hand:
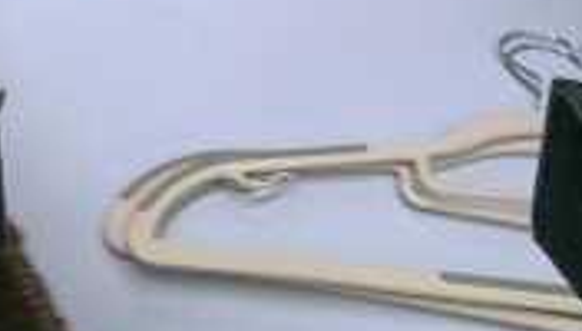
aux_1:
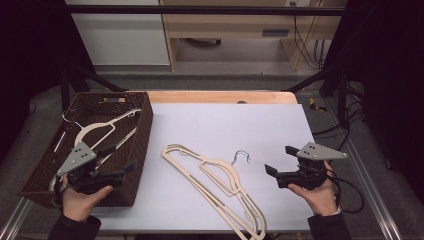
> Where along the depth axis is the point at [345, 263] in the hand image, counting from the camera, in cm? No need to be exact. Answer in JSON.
{"value_cm": 32}
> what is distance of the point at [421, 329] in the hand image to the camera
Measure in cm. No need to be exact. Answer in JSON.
{"value_cm": 31}
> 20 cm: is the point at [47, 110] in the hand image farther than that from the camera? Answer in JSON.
{"value": true}
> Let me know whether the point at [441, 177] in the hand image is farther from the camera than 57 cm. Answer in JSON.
{"value": false}
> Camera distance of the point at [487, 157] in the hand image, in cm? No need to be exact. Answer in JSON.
{"value_cm": 39}
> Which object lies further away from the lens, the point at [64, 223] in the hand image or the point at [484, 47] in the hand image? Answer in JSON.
{"value": "point at [484, 47] in the hand image"}
